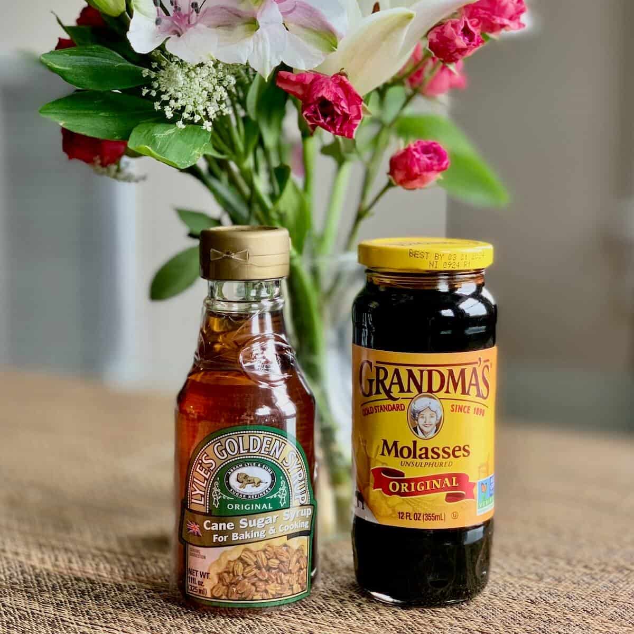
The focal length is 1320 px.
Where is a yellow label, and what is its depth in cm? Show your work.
Location: (423, 438)
Opposite edges: (421, 354), (427, 528)
Apparent size = sqrt((427 - 421)^2 + (528 - 354)^2) = 174 px
Real size: about 7.5 cm
Depth = focal length * real size / apparent size = 1320 * 7.5 / 174 = 56.9 cm
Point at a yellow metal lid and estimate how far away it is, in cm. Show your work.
Location: (425, 254)
Opposite edges: (359, 253), (492, 255)
Apparent size = sqrt((492 - 359)^2 + (255 - 253)^2) = 133 px
Real size: about 5.7 cm
Depth = focal length * real size / apparent size = 1320 * 5.7 / 133 = 56.6 cm
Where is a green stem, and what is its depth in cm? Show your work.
Location: (315, 362)
Opposite edges: (294, 252), (345, 494)
Apparent size = sqrt((345 - 294)^2 + (494 - 252)^2) = 247 px
Real size: about 12.9 cm
Depth = focal length * real size / apparent size = 1320 * 12.9 / 247 = 68.9 cm
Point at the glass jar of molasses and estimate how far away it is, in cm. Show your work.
Location: (423, 420)
Opposite edges: (421, 605), (426, 238)
Apparent size = sqrt((426 - 421)^2 + (605 - 238)^2) = 367 px
Real size: about 15.9 cm
Depth = focal length * real size / apparent size = 1320 * 15.9 / 367 = 57.2 cm
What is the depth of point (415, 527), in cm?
57.4
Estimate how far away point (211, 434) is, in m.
0.564
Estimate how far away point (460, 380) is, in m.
0.567
